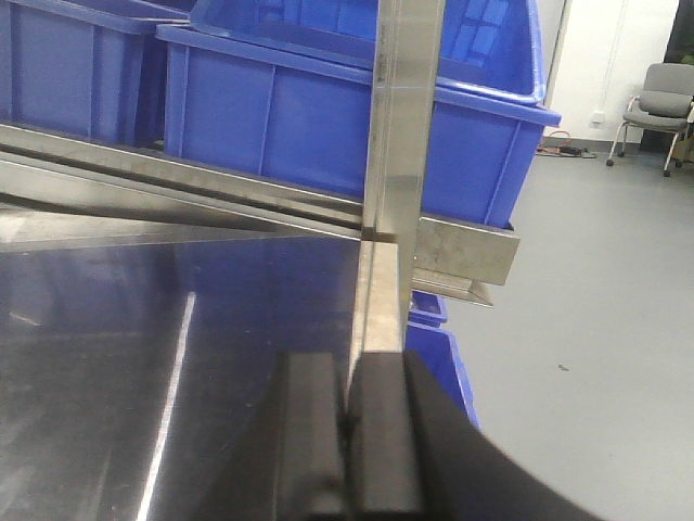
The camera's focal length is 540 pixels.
- is the camera less than 20 centimeters away from pixel 313,361
- yes
- is the camera less than 32 centimeters away from pixel 76,121
- no
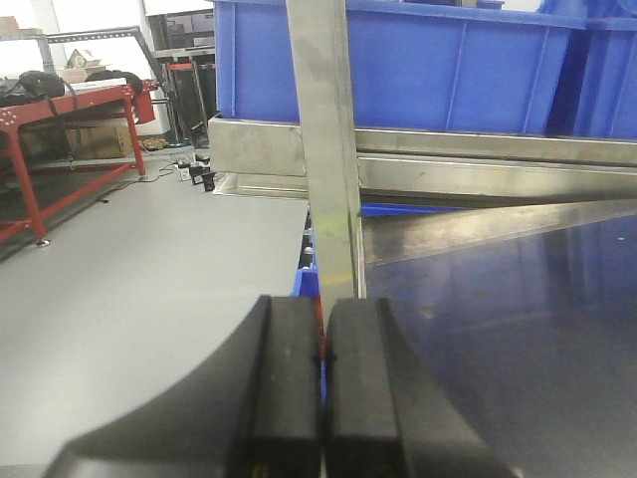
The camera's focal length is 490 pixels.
- is the camera less than 10 centimeters away from pixel 467,460
- yes
- is the camera less than 3 centimeters away from pixel 204,412
- no
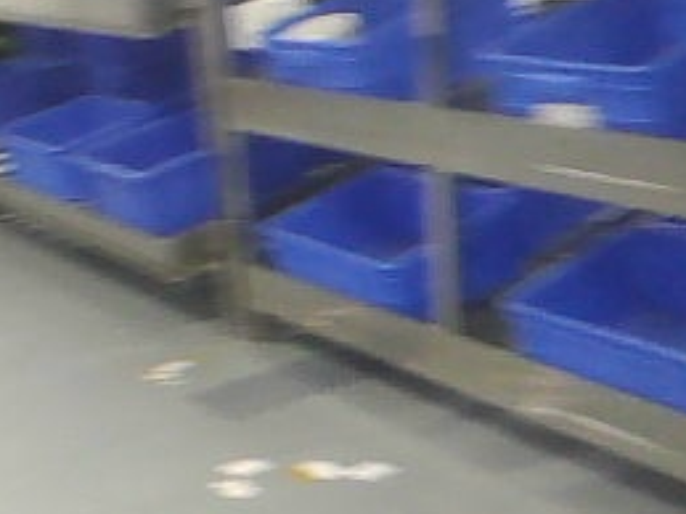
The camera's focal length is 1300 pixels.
- is the camera less than 500 centimeters away from pixel 229,351
- yes
- is the camera less than 600 centimeters away from pixel 361,56
- yes
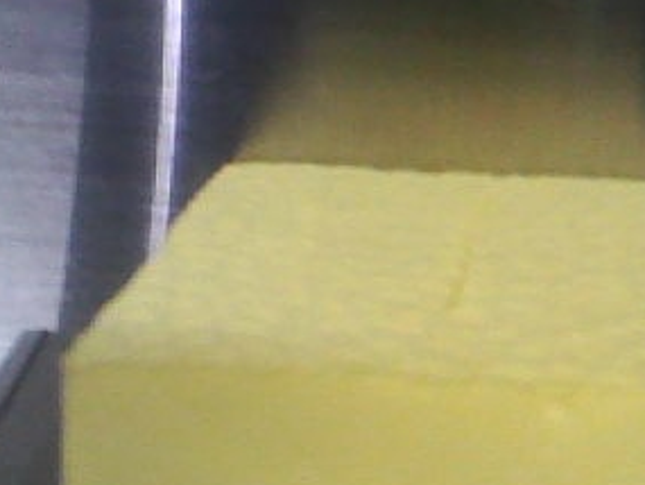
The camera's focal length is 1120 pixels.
- is the camera less than 24 centimeters away from pixel 272,50
- yes
- is the camera less than 30 centimeters away from pixel 351,218
- yes
